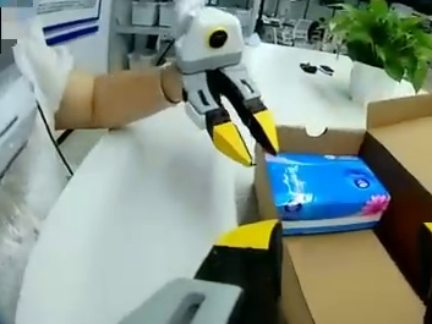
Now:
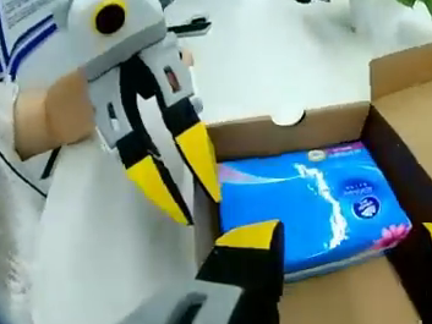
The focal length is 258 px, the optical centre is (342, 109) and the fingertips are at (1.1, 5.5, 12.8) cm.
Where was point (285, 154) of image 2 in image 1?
[308, 154]
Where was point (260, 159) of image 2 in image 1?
[291, 154]
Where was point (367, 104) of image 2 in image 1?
[364, 131]
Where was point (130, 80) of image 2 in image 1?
[213, 81]
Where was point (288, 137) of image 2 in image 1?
[312, 145]
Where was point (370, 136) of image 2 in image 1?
[364, 152]
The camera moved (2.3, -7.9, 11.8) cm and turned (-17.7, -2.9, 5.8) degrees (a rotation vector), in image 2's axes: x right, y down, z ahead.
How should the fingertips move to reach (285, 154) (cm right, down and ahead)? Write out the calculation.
In image 1: (308, 154)
Lens distortion: small
Corrected for the turn = (308, 154) rotated by (17.7, 2.9, -5.8) degrees = (322, 76)
Shift in y = 76 - 154 = -78 px
Pixels from centre = 76 - 109 = -33 px
Depth = (focal length · move down - pixels from centre · move ahead) / shift = (258 · (-7.9) - (-33) · 11.8) / (-78) = (-2038.2 - (-389.4)) / (-78) = -1648.8 / (-78) = 21.1 cm
Right of the camera ≈ -4.8 cm
Down from the camera ≈ 3.8 cm
From the fingertips = (right, down, depth) - fingertips = (-4.8, 3.8, 21.1) - (1.1, 5.5, 12.8) = (-5.9, -1.7, 8.3) cm
Is that point where the fingertips would close? no
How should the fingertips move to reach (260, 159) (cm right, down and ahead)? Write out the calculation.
In image 1: (291, 154)
Lens distortion: small
Corrected for the turn = (291, 154) rotated by (17.7, 2.9, -5.8) degrees = (306, 78)
Shift in y = 78 - 159 = -81 px
Pixels from centre = 78 - 109 = -31 px
Depth = (focal length · move down - pixels from centre · move ahead) / shift = (258 · (-7.9) - (-31) · 11.8) / (-81) = (-2038.2 - (-365.8)) / (-81) = -1672.4 / (-81) = 20.6 cm
Right of the camera ≈ -6.9 cm
Down from the camera ≈ 4.2 cm
From the fingertips = (right, down, depth) - fingertips = (-6.9, 4.2, 20.6) - (1.1, 5.5, 12.8) = (-8.0, -1.3, 7.8) cm
Is that point where the fingertips would close? no
